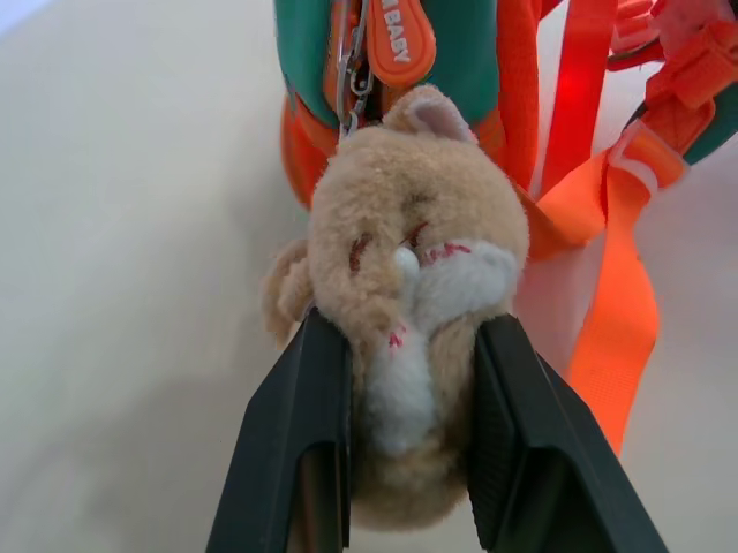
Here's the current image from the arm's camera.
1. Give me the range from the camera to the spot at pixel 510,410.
About 62 mm.
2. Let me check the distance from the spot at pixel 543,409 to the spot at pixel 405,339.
About 22 mm.
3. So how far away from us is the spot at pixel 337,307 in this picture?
About 72 mm.
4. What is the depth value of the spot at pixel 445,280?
About 73 mm.
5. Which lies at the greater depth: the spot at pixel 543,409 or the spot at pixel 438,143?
The spot at pixel 438,143.
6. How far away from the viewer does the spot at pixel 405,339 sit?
About 71 mm.
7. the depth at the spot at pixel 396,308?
About 72 mm.
